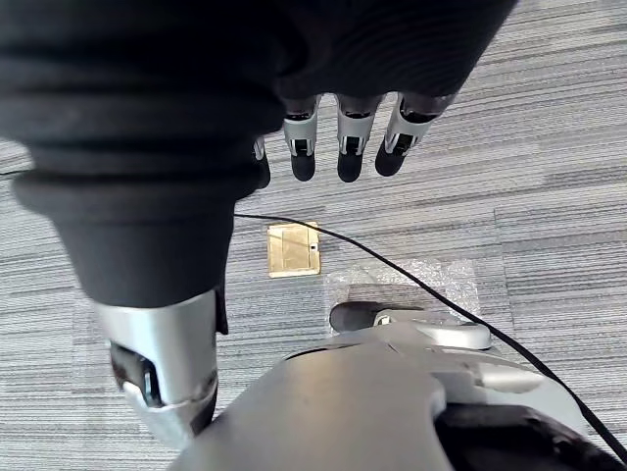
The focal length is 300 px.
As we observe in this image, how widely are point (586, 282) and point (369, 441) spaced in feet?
2.155

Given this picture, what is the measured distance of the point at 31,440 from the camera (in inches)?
27.20

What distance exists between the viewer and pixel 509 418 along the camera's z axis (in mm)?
81

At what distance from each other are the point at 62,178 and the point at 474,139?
0.672 meters

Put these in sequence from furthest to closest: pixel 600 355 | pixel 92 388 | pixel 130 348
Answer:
pixel 92 388 → pixel 600 355 → pixel 130 348

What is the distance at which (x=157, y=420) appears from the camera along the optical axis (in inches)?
2.86

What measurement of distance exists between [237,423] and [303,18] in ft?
0.293

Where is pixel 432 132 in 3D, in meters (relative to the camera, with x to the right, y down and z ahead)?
(0.252, -0.228, 0.590)

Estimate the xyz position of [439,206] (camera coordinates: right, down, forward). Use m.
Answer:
(0.258, -0.079, 0.572)

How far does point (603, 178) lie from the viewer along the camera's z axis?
526 mm

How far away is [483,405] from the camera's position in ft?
0.307

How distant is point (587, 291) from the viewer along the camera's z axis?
1.684 feet

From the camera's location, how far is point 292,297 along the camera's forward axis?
0.609 metres

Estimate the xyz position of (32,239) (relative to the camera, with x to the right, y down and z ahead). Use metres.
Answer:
(-0.732, -0.021, 0.790)

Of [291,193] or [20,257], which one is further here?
[20,257]

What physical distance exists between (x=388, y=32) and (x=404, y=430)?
0.286ft

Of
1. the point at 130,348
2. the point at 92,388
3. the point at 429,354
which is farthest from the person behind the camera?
the point at 92,388

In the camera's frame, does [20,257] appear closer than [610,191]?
No

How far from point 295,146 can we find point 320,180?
1.549ft

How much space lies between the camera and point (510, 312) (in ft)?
1.746

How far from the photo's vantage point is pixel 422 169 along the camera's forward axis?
1.925 feet

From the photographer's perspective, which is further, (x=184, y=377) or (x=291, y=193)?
(x=291, y=193)

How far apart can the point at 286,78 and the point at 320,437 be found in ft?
0.255
